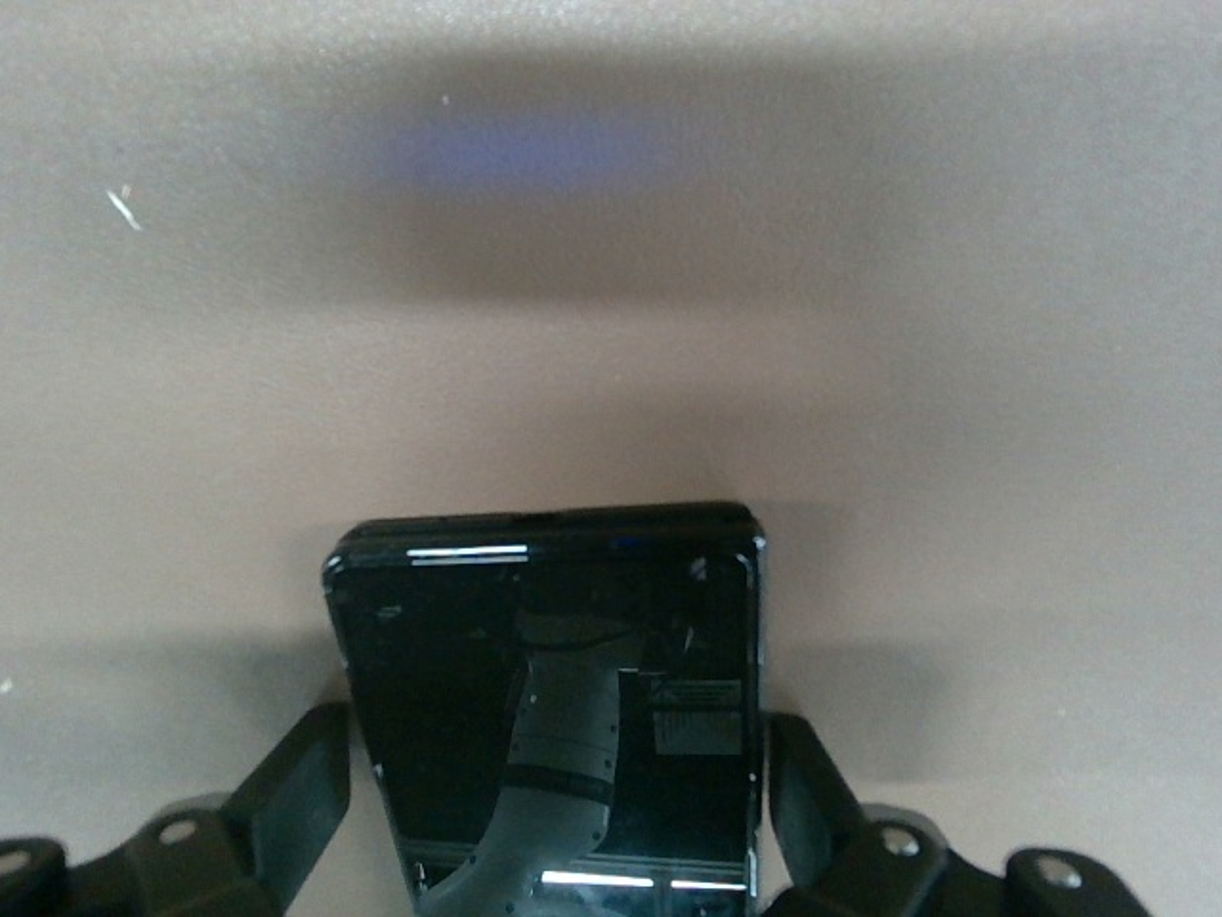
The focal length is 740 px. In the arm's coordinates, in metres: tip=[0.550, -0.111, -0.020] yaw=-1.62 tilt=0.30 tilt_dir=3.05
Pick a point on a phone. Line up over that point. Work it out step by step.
Phone: at (554, 667)
Where the gripper would land: (567, 730)
Gap right in the image ≈ 0.001 m
Gap up in the image ≈ 0.038 m
Image right, in the arm's axes = (cos(yaw), sin(yaw)) = (cos(-1.62), sin(-1.62)) = (-0.049, -0.999)
Image up, in the arm's axes = (-sin(yaw), cos(yaw)) = (0.999, -0.049)
Move = gap right · image right + gap up · image up = 0.001 · (-0.049, -0.999) + 0.038 · (0.999, -0.049) = (0.038, -0.003) m
Goal = tip + move = (0.550, -0.111) + (0.038, -0.003) = (0.588, -0.114) m
Length of the move = √(0.038² + (-0.003)²) = 0.038 m
Lined up before moving (within 0.02 m)? 0.038 ≥ 0.02, so no
